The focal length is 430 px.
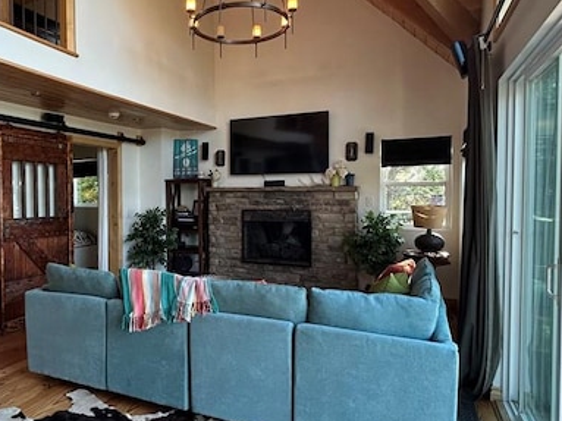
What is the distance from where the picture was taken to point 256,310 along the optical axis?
250 centimetres

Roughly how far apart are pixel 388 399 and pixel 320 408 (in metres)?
0.34

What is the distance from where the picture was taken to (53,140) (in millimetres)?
4648

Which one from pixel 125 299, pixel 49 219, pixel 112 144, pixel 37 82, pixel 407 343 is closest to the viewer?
pixel 407 343

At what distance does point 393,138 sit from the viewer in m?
5.82

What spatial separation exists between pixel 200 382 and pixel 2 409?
4.34ft

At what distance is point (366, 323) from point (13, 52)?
121 inches

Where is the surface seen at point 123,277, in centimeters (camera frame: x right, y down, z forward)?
(-100, 43, 264)

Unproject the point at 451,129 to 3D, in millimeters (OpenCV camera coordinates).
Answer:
(1990, -972, 5591)

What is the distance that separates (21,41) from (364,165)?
425cm

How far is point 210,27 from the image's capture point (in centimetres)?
652

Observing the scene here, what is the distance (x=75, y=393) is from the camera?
2814mm

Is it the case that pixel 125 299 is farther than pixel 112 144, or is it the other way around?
pixel 112 144

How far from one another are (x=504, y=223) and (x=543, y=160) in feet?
2.00

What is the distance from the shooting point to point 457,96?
5589 mm

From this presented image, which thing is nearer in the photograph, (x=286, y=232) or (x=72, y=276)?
(x=72, y=276)

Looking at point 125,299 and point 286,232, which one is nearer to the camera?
point 125,299

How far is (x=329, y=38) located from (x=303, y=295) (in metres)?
4.60

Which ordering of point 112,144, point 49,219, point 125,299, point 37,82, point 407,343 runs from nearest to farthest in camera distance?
point 407,343
point 125,299
point 37,82
point 49,219
point 112,144

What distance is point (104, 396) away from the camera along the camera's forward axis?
282 cm

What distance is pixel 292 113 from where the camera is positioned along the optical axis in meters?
6.22

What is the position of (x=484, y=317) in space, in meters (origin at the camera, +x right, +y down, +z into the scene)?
(1.29, 0.69, 3.07)

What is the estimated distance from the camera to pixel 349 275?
5.89m
